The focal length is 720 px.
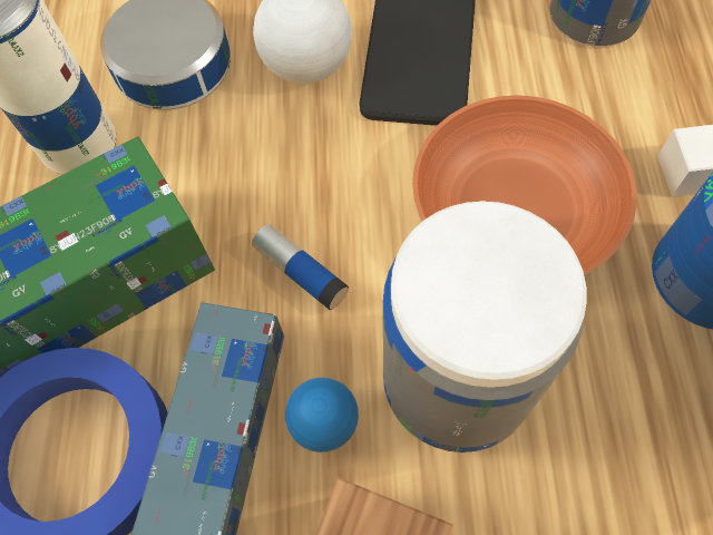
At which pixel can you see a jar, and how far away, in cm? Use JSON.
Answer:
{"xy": [478, 322], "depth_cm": 28.5}

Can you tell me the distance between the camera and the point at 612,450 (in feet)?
1.30

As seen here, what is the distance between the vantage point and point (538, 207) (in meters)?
0.46

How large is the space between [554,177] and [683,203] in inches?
3.26

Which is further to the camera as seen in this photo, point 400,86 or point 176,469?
point 400,86

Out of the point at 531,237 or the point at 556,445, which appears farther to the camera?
the point at 556,445

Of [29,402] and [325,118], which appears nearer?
[29,402]

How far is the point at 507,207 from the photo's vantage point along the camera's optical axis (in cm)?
30.6

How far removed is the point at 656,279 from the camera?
428mm

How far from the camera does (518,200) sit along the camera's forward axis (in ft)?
1.51

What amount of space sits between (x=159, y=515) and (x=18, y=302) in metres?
0.13

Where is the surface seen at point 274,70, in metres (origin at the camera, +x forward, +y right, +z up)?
(0.482, -0.055, 0.132)

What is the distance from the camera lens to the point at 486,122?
468 mm

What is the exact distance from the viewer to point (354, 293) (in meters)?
0.44

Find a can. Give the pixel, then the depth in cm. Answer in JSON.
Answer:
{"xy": [166, 51], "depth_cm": 48.2}

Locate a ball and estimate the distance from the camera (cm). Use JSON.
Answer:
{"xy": [321, 415], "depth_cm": 37.0}

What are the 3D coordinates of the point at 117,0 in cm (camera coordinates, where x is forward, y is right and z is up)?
(55.1, -18.3, 20.5)

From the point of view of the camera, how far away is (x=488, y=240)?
0.985 feet

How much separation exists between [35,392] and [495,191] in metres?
0.30

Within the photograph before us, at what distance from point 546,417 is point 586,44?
0.27 metres
